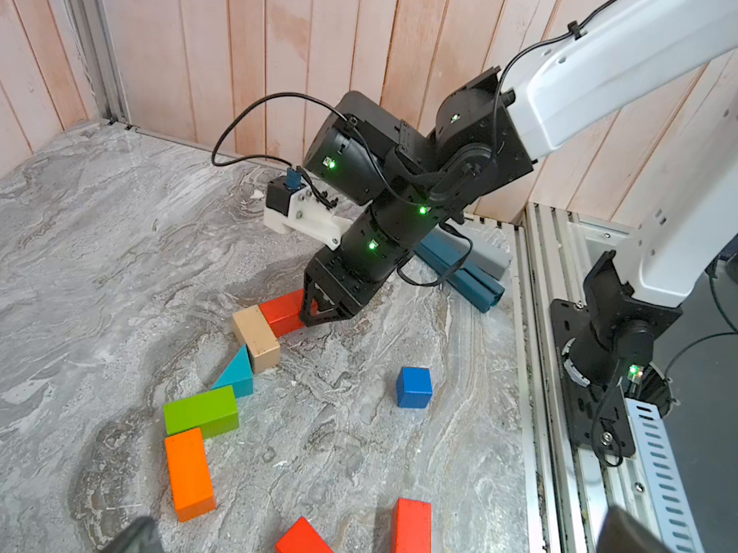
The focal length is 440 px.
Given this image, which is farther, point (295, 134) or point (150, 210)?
point (295, 134)

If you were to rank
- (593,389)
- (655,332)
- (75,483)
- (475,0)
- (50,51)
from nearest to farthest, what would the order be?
(75,483), (655,332), (593,389), (475,0), (50,51)

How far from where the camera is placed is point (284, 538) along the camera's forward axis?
0.34m

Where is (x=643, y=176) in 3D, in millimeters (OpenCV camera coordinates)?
(439, -150, 694)

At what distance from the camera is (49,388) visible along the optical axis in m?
0.42

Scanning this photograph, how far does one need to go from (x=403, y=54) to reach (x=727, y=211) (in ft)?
1.49

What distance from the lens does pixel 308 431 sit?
1.408 feet

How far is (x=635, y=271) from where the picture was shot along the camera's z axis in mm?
419

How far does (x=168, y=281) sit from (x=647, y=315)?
522 mm

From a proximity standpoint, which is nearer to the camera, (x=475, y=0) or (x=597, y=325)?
(x=597, y=325)

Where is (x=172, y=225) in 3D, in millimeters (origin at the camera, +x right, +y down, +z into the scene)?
(-257, -62, 584)

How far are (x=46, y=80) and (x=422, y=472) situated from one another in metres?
0.70

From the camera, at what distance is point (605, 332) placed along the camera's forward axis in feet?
1.50

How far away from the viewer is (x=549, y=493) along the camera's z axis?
427 millimetres

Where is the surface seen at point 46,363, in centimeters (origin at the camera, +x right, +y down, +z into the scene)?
(-31.2, 7.9, 43.4)

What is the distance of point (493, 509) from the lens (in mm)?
407

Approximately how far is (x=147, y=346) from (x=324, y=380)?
186mm

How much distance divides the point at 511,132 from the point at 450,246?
29.5cm

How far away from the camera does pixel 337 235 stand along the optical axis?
43.3 cm

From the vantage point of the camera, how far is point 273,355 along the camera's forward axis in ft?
1.50

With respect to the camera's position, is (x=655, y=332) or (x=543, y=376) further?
(x=543, y=376)

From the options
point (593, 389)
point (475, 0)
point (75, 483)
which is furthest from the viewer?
point (475, 0)

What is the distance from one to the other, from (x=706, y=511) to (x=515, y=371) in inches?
8.70
